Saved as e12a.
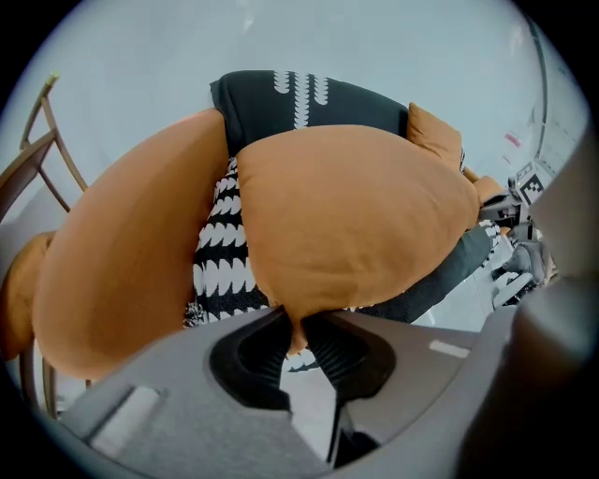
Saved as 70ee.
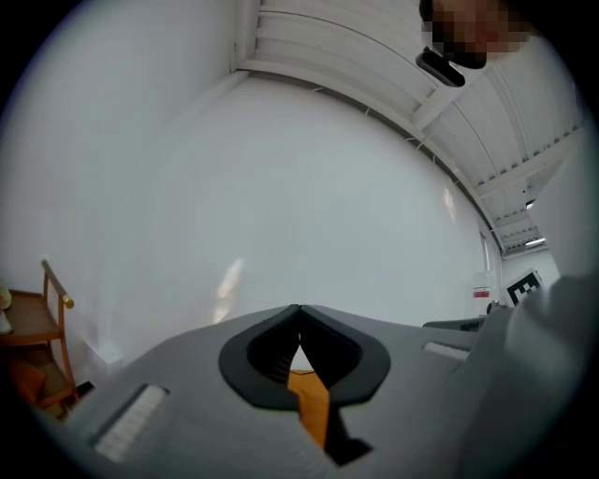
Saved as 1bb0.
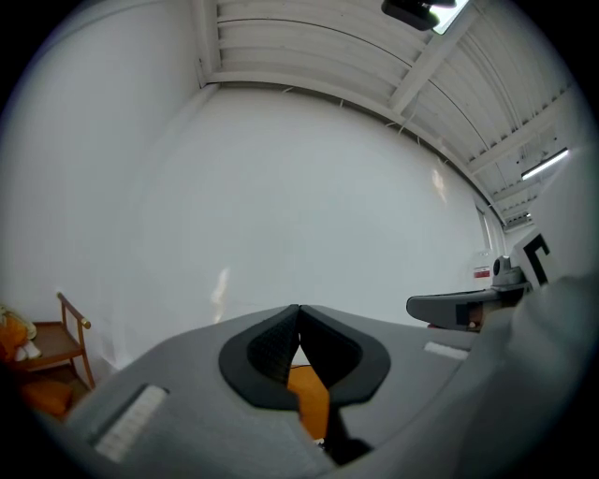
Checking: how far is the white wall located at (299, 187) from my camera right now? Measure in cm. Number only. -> 79.7
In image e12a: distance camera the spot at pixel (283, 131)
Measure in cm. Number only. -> 40.6
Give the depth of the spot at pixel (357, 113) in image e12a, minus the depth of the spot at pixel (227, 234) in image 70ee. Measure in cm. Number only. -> -17.3
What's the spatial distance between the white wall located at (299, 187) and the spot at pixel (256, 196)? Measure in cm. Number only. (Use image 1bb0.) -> 25.7
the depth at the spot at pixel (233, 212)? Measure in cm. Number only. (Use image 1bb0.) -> 68.6
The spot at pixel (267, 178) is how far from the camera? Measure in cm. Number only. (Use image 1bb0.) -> 77.3
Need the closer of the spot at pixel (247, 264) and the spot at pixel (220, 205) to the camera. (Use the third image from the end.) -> spot at pixel (247, 264)
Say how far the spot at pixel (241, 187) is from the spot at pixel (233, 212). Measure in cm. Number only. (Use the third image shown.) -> 15.1
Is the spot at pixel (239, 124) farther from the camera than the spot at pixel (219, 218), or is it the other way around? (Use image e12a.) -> spot at pixel (239, 124)
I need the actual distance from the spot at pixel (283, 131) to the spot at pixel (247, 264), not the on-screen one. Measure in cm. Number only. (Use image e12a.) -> 45.1
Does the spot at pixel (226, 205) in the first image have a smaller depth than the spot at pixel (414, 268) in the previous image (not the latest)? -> Yes.
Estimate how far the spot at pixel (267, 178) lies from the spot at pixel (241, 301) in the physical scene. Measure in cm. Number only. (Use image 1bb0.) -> 66.9
